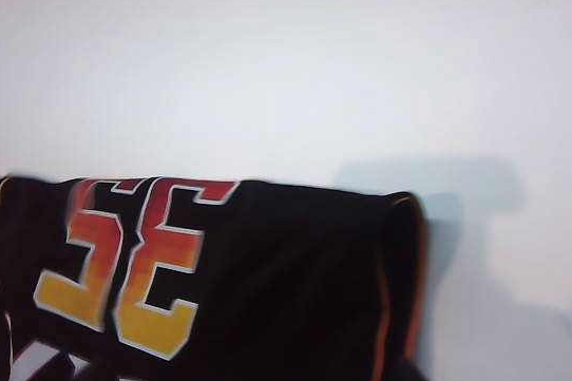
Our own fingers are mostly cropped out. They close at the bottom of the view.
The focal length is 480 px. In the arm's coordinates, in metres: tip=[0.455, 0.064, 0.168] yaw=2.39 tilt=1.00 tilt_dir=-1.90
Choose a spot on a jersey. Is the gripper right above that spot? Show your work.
Jersey: pixel (242, 312)
Going straight down, the gripper lands at: (454, 367)
Error right in the image ≈ -0.097 m
Error up in the image ≈ 0.023 m
Image right, in the arm's axes = (cos(yaw), sin(yaw)) = (cos(2.39), sin(2.39)) = (-0.731, 0.683)
Image up, in the arm's axes = (-sin(yaw), cos(yaw)) = (-0.683, -0.731)
Move = error right * image right + error up * image up = -0.097 * (-0.731, 0.683) + 0.023 * (-0.683, -0.731) = (0.055, -0.083) m
New position = tip + move = (0.455, 0.064) + (0.055, -0.083) = (0.510, -0.019) m
Length of the move = sqrt(0.055^2 + (-0.083)^2) = 0.100 m
Lined up (within 0.02 m)? 0.100 >= 0.02, so no
